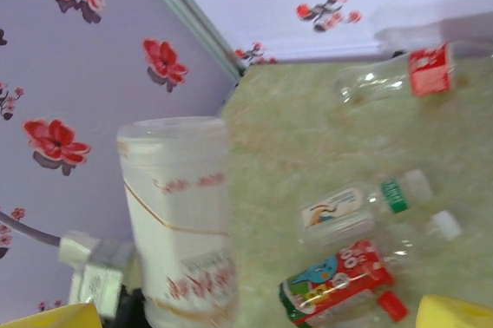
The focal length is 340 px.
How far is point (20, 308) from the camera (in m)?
0.63
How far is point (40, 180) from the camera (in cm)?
60.9
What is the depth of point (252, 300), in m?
0.48
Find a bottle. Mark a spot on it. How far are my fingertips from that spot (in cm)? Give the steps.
Where the fingertips would meet: at (257, 316), depth ≈ 9.3 cm
Bottle: at (423, 72), depth ≈ 43.7 cm
Ahead = object depth - fingertip depth = 43.7 - 9.3 = 34.4 cm
Right of the fingertips ≈ 22.3 cm
Down from the fingertips ≈ -18.2 cm
Straight-line distance = sqrt(ahead^2 + right^2 + down^2) = sqrt(34.4^2 + 22.3^2 + (-18.2)^2) = 44.9 cm
